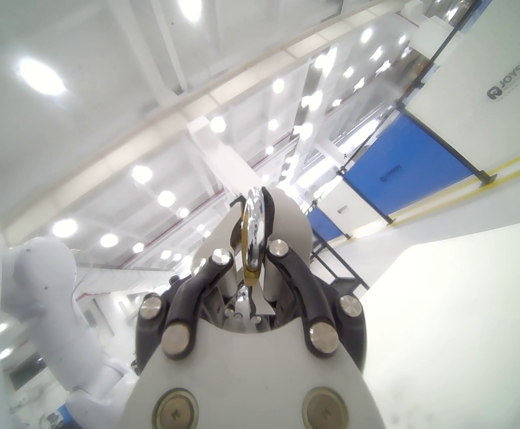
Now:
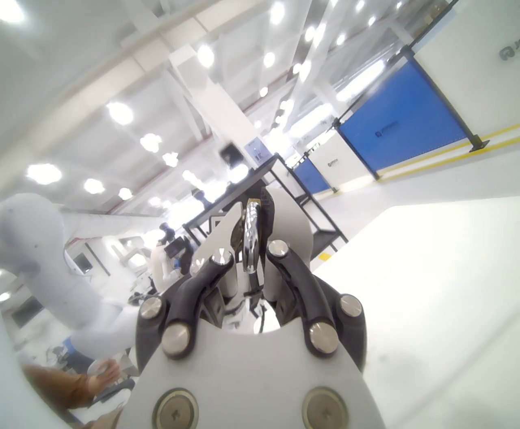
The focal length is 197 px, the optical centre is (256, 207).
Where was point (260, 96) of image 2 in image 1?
[267, 153]
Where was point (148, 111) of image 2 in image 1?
[166, 171]
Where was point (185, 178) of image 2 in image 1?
[197, 231]
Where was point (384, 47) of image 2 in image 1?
[376, 105]
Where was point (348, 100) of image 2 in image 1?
[349, 152]
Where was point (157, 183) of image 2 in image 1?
[169, 236]
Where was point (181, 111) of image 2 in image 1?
[196, 170]
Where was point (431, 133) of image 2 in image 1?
[436, 174]
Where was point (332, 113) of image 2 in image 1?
[335, 164]
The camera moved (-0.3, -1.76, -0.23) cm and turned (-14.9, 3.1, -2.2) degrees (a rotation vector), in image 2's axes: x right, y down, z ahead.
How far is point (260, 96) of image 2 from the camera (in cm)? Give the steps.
Match in image 1: (267, 153)
Lens distortion: small
Without the rotation = (267, 153) rotated by (14.9, -3.1, 2.2) degrees = (260, 93)
Shift in y = 93 − 96 = -3 px, too small to triangulate
Depth by eye ≈ 436.0 cm
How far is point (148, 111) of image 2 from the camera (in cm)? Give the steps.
Match in image 1: (166, 171)
Lens distortion: small
Without the rotation = (166, 171) rotated by (14.9, -3.1, 2.2) degrees = (146, 108)
Shift in y = 108 − 111 = -3 px, too small to triangulate
Depth by eye ≈ 300.7 cm
